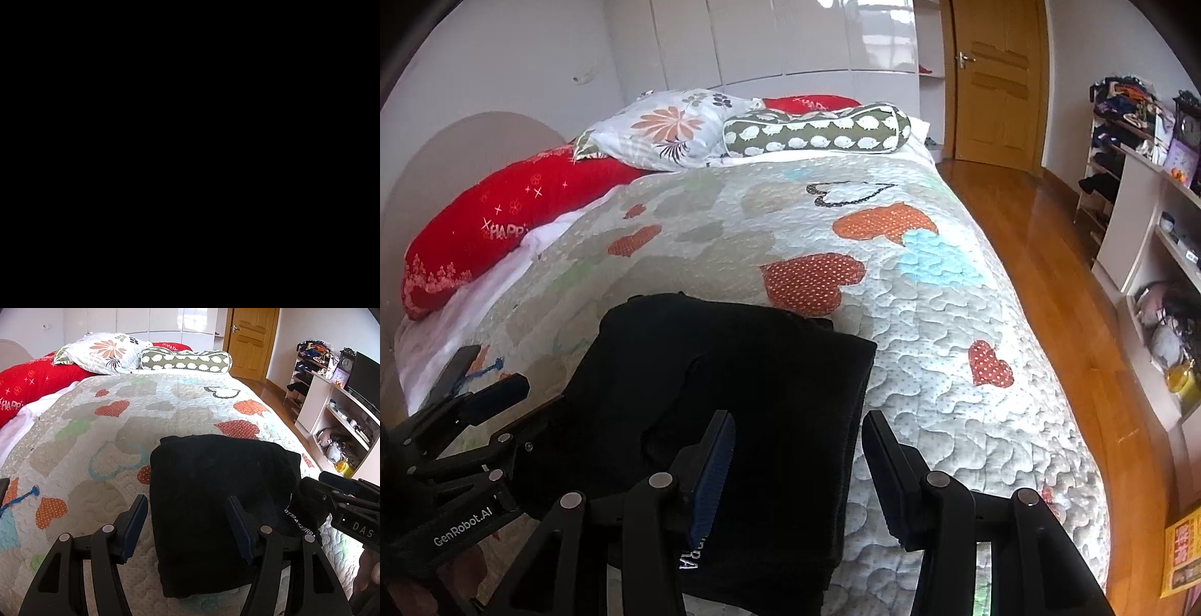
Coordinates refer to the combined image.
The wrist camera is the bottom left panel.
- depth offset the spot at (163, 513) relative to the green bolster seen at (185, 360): -44.1cm
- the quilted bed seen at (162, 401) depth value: 37.4cm
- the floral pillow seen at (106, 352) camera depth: 50.4cm
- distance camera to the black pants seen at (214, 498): 14.4cm
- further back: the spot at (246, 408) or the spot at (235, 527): the spot at (246, 408)
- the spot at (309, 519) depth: 12.1cm
